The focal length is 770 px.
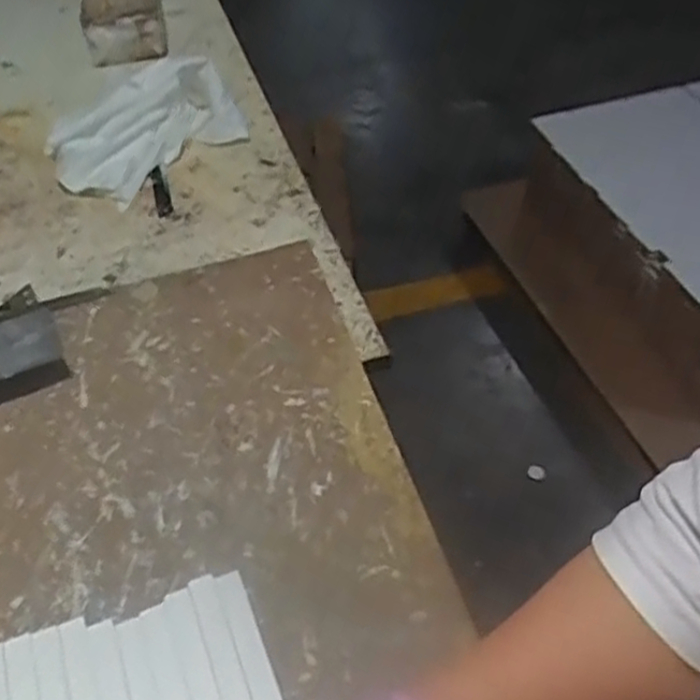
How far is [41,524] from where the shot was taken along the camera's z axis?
0.550m

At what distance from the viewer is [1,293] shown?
0.777 metres

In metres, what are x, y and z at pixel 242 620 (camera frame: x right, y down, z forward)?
(-0.063, 0.158, 0.450)

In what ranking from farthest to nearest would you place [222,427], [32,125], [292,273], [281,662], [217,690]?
[32,125], [292,273], [222,427], [281,662], [217,690]

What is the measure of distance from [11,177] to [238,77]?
0.337 m

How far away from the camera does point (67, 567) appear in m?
0.526

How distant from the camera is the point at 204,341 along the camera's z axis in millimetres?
674

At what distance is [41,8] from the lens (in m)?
1.468

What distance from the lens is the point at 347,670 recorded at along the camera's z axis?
1.537 ft

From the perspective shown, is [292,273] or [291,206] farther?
[291,206]

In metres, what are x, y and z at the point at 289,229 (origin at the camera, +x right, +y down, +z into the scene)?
(-0.064, -0.128, 0.820)

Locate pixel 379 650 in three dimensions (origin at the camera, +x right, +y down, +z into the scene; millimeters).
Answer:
(18, 185, 475)

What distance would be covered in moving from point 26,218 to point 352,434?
0.479 meters

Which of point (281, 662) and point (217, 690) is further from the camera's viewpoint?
point (281, 662)

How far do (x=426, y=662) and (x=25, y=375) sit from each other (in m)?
0.398

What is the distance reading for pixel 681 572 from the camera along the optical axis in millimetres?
342

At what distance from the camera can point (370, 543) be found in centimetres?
52.5

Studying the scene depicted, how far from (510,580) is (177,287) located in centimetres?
94.8

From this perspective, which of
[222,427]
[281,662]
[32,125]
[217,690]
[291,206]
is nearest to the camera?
[217,690]

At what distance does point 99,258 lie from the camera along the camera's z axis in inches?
31.05

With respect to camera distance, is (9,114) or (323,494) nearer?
(323,494)

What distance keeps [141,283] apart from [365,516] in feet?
1.083

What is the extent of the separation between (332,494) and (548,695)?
24.3 cm
